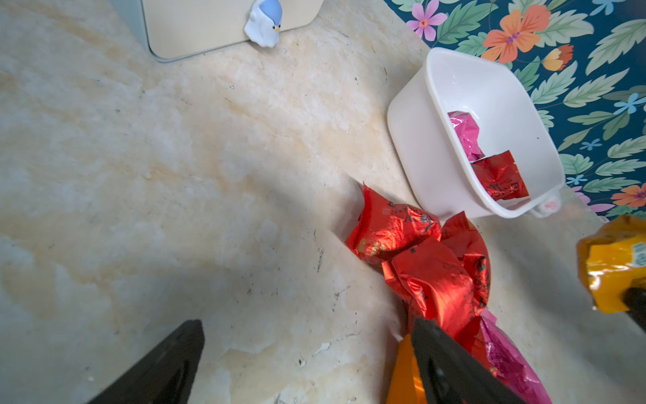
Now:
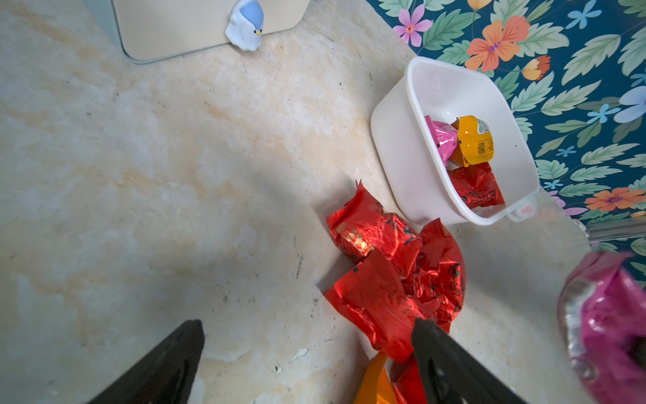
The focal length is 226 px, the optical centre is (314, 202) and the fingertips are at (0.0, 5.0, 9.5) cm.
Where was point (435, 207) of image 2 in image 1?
[458, 200]
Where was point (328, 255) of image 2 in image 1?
[347, 250]
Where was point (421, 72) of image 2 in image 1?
[440, 63]
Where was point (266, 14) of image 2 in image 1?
[284, 10]
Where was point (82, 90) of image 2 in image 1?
[112, 88]
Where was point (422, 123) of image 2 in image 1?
[443, 114]
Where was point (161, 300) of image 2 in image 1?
[188, 291]
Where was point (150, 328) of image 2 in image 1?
[178, 318]
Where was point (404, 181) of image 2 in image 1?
[424, 175]
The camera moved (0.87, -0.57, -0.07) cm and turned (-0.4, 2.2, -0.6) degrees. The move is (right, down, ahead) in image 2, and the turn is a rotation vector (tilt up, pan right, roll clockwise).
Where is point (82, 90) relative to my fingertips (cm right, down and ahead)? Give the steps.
Match in image 1: (112, 88)
Lens distortion: small
Without the rotation = (112, 88) rotated by (0.4, -2.2, 0.6) degrees = (96, 80)
Shift in x = 96 - 82 = 14 px
Pixels from centre = 96 - 314 = -218 px
Depth = (focal length · move right - pixels from centre · move ahead) / shift = (226 · 0.87 - (-218) · (-0.07)) / 14 = (196.62 - 15.26) / 14 = 181.36 / 14 = 13.0 cm
Right of the camera ≈ -13.4 cm
Down from the camera ≈ -6.1 cm
Offset = (right, down, depth) - fingertips = (-13.4, -6.1, 13.0) - (0.0, 5.0, 9.5) = (-13.4, -11.1, 3.5) cm
Between the fingers? no
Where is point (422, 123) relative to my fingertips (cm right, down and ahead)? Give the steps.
Match in image 1: (443, 114)
Lens distortion: small
Without the rotation = (443, 114) rotated by (0.4, -2.2, 0.6) degrees = (433, 115)
Shift in x = 433 - 422 = 11 px
Pixels from centre = 433 - 314 = 119 px
Depth = (focal length · move right - pixels from centre · move ahead) / shift = (226 · 0.87 - 119 · (-0.07)) / 11 = (196.62 - (-8.33)) / 11 = 204.95 / 11 = 18.6 cm
Right of the camera ≈ 8.9 cm
Down from the camera ≈ -6.1 cm
Offset = (right, down, depth) - fingertips = (8.9, -6.1, 18.6) - (0.0, 5.0, 9.5) = (8.9, -11.1, 9.1) cm
Between the fingers? no
